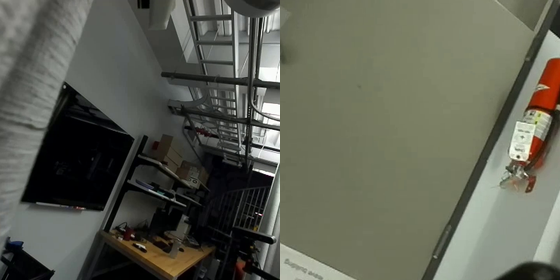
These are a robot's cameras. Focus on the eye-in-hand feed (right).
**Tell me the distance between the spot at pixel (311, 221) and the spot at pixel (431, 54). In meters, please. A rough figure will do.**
0.76

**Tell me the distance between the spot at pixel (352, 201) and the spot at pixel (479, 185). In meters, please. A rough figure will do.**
0.47

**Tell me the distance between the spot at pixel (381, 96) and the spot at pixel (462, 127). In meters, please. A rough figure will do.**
0.33

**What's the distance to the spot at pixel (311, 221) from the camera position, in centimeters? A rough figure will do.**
167

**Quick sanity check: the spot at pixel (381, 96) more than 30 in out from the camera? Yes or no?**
yes

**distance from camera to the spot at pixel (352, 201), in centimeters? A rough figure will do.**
173

